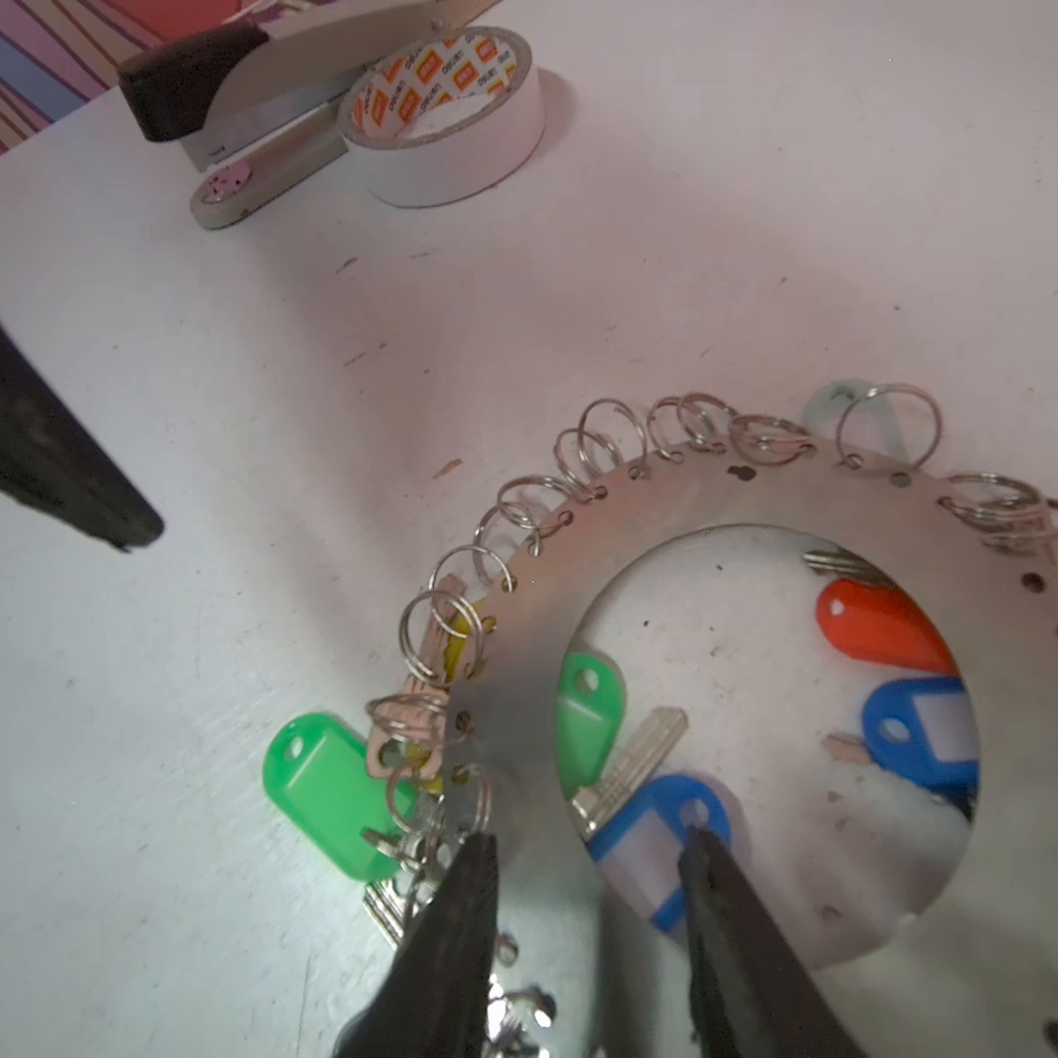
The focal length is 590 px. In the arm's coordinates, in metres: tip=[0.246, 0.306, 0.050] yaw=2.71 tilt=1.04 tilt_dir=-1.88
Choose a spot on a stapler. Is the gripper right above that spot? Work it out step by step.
Stapler: pixel (248, 78)
Spot straight below the gripper: (603, 875)
Gap right in the image: about -0.146 m
Gap up in the image: about 0.291 m
Image right, in the arm's axes = (cos(yaw), sin(yaw)) = (cos(2.71), sin(2.71)) = (-0.908, 0.418)
Image up, in the arm's axes = (-sin(yaw), cos(yaw)) = (-0.418, -0.908)
Move = gap right * image right + gap up * image up = -0.146 * (-0.908, 0.418) + 0.291 * (-0.418, -0.908) = (0.011, -0.325) m
Target = tip + move = (0.246, 0.306) + (0.011, -0.325) = (0.257, -0.019) m
Length of the move = sqrt(0.011^2 + (-0.325)^2) = 0.325 m
Lined up (within 0.02 m)? 0.325 >= 0.02, so no
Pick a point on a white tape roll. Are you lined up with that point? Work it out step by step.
White tape roll: pixel (453, 93)
Spot straight below the gripper: (603, 875)
Gap right in the image: about -0.068 m
Gap up in the image: about 0.324 m
Image right, in the arm's axes = (cos(yaw), sin(yaw)) = (cos(2.71), sin(2.71)) = (-0.908, 0.418)
Image up, in the arm's axes = (-sin(yaw), cos(yaw)) = (-0.418, -0.908)
Move = gap right * image right + gap up * image up = -0.068 * (-0.908, 0.418) + 0.324 * (-0.418, -0.908) = (-0.074, -0.323) m
Target = tip + move = (0.246, 0.306) + (-0.074, -0.323) = (0.172, -0.017) m
Length of the move = sqrt((-0.074)^2 + (-0.323)^2) = 0.331 m
Lined up (within 0.02 m)? 0.331 >= 0.02, so no
